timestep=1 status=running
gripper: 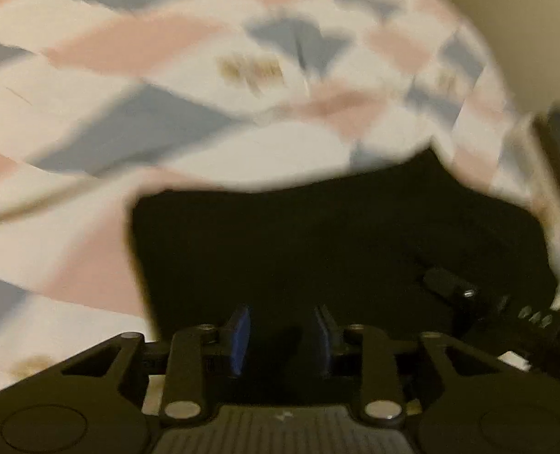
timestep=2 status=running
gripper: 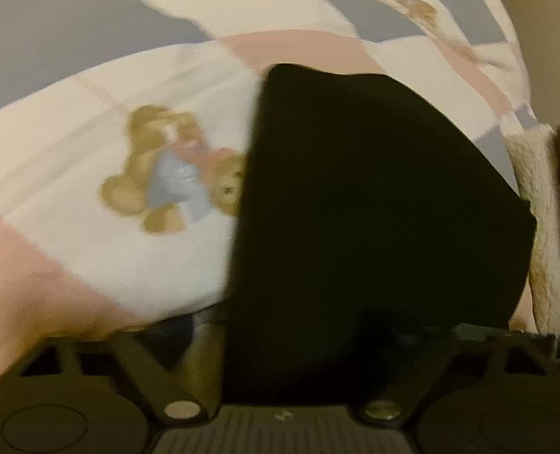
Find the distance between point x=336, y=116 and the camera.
16.2 cm.
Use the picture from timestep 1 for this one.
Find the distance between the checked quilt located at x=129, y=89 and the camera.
27.2 cm.
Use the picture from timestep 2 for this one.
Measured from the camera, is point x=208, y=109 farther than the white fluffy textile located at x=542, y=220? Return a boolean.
False
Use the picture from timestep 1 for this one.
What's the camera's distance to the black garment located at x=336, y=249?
27.4 cm.
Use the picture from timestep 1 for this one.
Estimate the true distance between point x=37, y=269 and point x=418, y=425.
23.1 cm.
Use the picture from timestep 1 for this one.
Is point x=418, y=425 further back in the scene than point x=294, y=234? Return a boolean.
False
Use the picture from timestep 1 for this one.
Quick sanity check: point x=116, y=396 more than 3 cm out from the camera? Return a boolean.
True
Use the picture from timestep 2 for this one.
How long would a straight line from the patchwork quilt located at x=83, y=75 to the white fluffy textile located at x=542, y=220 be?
49.0 cm.
